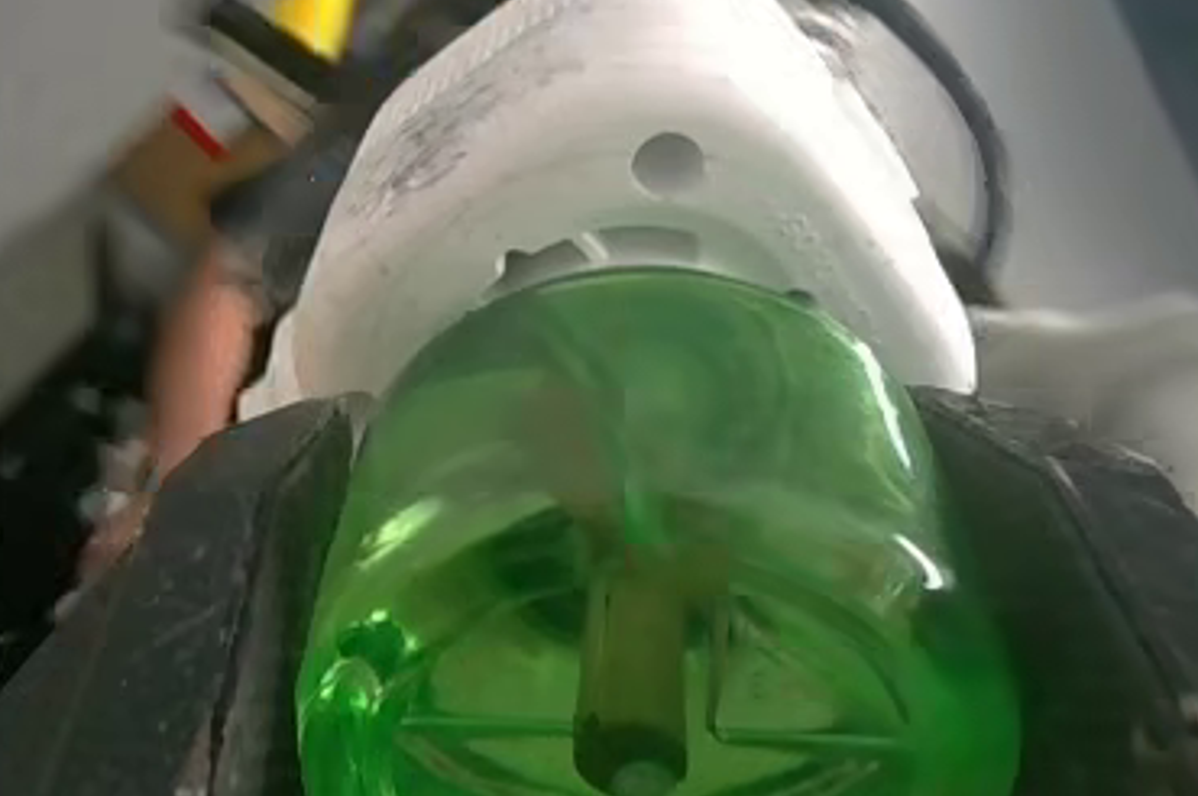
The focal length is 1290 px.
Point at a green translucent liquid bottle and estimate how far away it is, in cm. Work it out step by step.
Position in the image: (662, 710)
Endpoints: (299, 717), (946, 555)
Size in pixels = √((946 - 299)² + (717 - 555)²) = 667 px
True size ≈ 4.0 cm
Depth = focal length × true size / size in pixels = 1290 × 4.0 / 667 = 7.7 cm
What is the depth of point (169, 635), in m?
0.068
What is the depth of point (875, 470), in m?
0.081
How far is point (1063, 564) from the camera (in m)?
0.074
